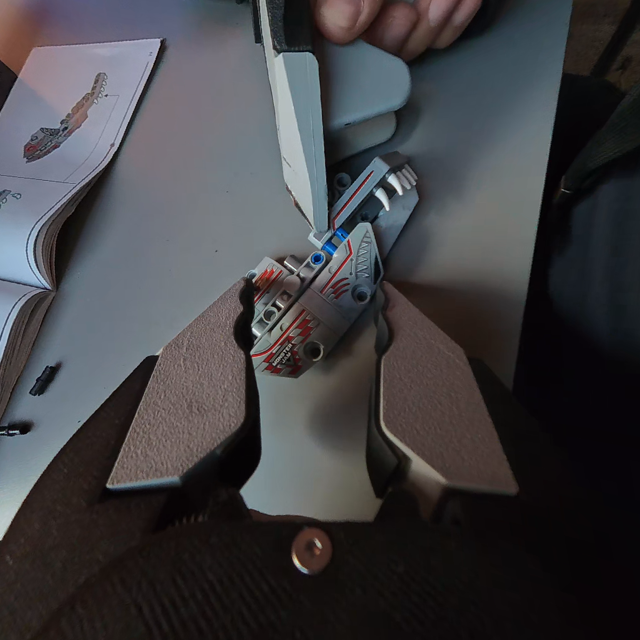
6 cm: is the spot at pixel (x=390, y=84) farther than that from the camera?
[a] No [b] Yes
[b] Yes
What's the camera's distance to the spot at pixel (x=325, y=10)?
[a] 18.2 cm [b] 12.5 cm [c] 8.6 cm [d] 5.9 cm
[b] 12.5 cm
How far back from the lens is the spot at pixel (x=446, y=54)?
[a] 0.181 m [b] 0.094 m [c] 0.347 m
[a] 0.181 m
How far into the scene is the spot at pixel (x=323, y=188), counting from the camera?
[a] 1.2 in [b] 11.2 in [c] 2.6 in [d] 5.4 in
[d] 5.4 in
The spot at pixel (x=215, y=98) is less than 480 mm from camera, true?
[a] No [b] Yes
[b] Yes
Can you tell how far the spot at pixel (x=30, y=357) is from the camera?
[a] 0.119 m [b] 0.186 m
[b] 0.186 m
